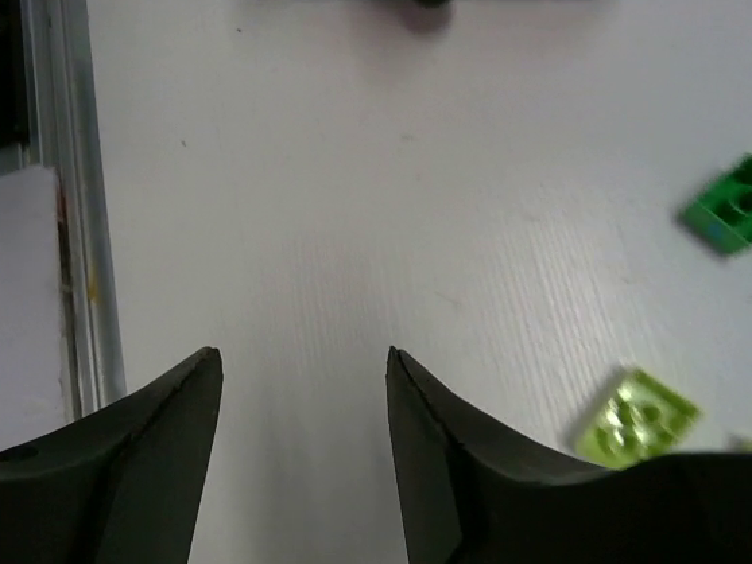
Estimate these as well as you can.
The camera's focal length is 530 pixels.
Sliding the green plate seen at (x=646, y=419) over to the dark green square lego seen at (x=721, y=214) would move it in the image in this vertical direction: up.
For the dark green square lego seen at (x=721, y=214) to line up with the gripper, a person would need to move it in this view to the left.
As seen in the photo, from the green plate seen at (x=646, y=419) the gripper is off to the left.
